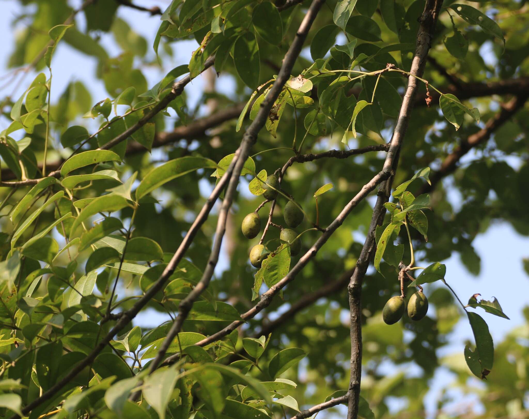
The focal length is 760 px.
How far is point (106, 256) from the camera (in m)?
0.728
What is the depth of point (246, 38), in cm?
91.1
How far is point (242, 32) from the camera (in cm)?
90.3
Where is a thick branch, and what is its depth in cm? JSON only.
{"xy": [298, 265], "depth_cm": 79.8}
